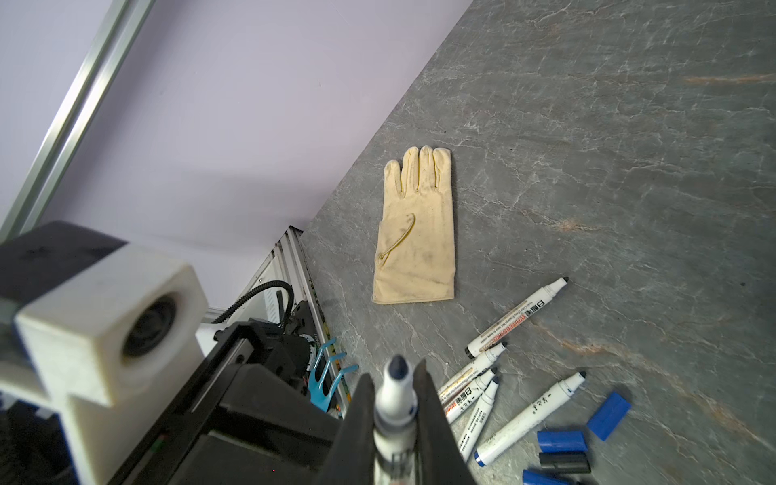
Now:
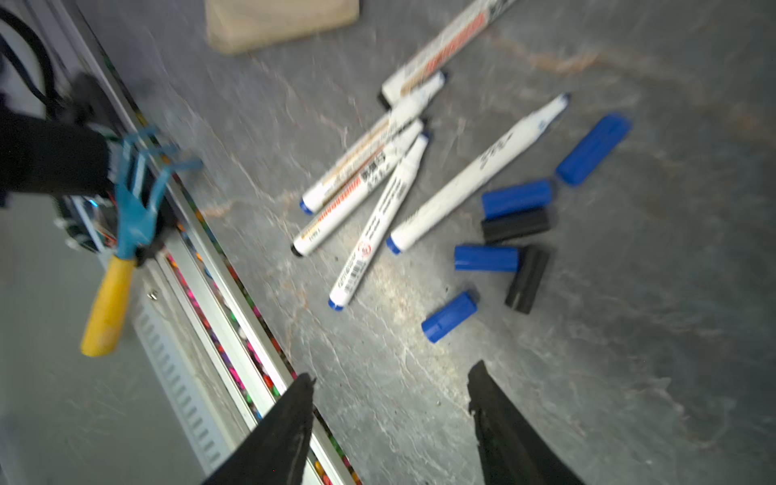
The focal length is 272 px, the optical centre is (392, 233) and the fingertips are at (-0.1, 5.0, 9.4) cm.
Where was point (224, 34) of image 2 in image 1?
[381, 298]
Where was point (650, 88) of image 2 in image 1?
[642, 375]
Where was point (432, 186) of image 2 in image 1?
[504, 415]
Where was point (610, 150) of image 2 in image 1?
[624, 416]
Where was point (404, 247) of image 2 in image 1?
[487, 462]
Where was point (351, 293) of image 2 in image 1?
out of view
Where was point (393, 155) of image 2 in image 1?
[476, 390]
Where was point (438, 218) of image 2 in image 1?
[509, 444]
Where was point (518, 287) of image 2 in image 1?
out of view
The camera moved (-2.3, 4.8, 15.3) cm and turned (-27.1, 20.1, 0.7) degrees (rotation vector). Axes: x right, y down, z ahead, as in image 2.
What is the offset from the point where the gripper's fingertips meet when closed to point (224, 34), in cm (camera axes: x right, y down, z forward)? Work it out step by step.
Same point in image 1: (381, 298)
Lens distortion: small, but non-square pixels can throw off triangulation
Depth ~ 21.4 cm
Right of the camera ~ -13.3 cm
Down from the camera ~ -14.6 cm
Offset = (right, down, depth) - fingertips = (-13.3, -14.6, 21.4) - (-0.1, 5.0, 9.4) = (-13.2, -19.6, 12.0) cm
Between the fingers? no
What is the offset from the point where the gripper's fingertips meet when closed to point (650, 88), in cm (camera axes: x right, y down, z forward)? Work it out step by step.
Same point in image 1: (642, 375)
Lens distortion: small
With the camera's turn undone = (642, 375) rotated by (27.1, -20.1, -0.7) degrees = (490, 220)
Disparity in x = 490 - 650 = -160 px
Pixels from centre = 490 - 392 = 98 px
Depth = (focal length * move right - pixels from centre * move ahead) / disparity = (272 * (-2.3) - 98 * 15.3) / (-160) = (-625.6 - 1499.4) / (-160) = -2125 / (-160) = 13.3 cm
Right of the camera ~ 12.6 cm
Down from the camera ~ -6.7 cm
Offset = (right, down, depth) - fingertips = (12.6, -6.7, 13.3) - (-0.1, 5.0, 9.4) = (12.7, -11.7, 3.9) cm
Between the fingers? no
